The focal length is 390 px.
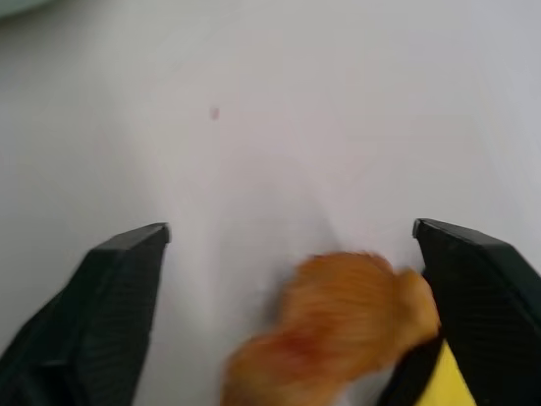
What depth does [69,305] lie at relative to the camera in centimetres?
6.2

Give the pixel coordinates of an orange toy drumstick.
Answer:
(328, 338)

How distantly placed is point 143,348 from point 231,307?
0.052 meters

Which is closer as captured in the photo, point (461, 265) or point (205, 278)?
point (461, 265)

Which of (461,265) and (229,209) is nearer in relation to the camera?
(461,265)

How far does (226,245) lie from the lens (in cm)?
14.1

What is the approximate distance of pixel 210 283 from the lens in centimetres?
13.4

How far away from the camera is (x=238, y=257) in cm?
14.0

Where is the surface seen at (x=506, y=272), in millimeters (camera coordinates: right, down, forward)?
(41, 12, 67)

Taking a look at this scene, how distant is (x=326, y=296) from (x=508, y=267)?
62 millimetres

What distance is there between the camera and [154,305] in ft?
0.304

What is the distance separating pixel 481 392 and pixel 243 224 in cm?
9.4

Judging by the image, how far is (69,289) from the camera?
0.065 metres

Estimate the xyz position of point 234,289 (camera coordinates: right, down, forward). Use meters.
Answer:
(-0.013, 0.030, 0.135)

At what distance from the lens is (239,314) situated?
0.132 meters

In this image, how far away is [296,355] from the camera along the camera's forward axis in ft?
0.361

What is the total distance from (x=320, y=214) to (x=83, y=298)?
104 millimetres
